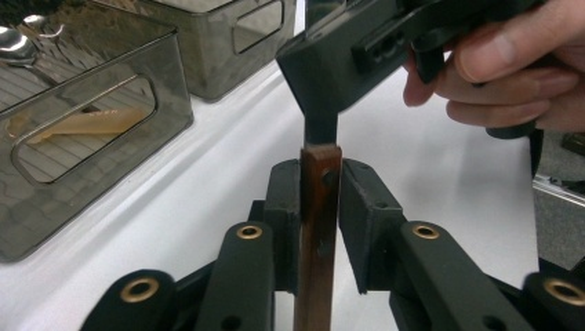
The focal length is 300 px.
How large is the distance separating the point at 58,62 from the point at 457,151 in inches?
14.97

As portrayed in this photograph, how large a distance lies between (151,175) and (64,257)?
0.067 m

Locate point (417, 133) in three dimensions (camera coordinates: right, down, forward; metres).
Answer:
(0.109, -0.027, 0.256)

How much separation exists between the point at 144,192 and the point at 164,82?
0.075 metres

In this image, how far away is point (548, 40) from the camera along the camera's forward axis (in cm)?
11.5

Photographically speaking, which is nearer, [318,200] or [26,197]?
[318,200]

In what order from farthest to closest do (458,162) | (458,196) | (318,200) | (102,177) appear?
(458,162), (458,196), (102,177), (318,200)

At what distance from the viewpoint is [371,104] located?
11.06 inches

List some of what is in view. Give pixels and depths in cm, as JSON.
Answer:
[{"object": "brown wooden handle", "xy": [318, 207], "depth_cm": 9.2}]

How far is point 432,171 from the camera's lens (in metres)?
0.226

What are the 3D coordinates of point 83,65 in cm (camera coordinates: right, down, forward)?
(-19.7, -9.4, 28.0)

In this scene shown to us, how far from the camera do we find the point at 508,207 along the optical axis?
0.207 metres

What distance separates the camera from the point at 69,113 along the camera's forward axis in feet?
0.501

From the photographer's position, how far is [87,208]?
0.184 m

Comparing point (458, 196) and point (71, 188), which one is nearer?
point (71, 188)

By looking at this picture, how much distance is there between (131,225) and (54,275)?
0.140ft

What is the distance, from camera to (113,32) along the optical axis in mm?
227

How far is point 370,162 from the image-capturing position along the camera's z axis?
0.748 feet
